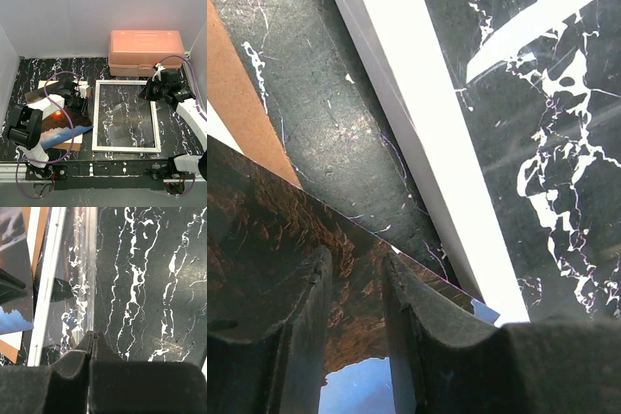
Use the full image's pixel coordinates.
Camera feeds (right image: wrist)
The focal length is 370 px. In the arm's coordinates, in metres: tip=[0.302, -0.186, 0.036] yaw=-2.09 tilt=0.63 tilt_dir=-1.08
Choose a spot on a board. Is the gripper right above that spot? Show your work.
Board: at (217, 78)
Going straight down, the gripper lands at: (345, 244)
Gap right in the image ≈ -0.043 m
Gap up in the image ≈ 0.067 m
Image right, in the arm's axes = (cos(yaw), sin(yaw)) = (cos(-2.09), sin(-2.09)) = (-0.496, -0.868)
Image up, in the arm's axes = (-sin(yaw), cos(yaw)) = (0.868, -0.496)
Move = gap right × image right + gap up × image up = -0.043 × (-0.496, -0.868) + 0.067 × (0.868, -0.496) = (0.079, 0.004) m
Goal = tip + move = (0.302, -0.186) + (0.079, 0.004) = (0.381, -0.182) m
Distance to move = √(0.079² + 0.004²) = 0.079 m
Lined up (within 0.02 m)? 0.079 ≥ 0.02, so no
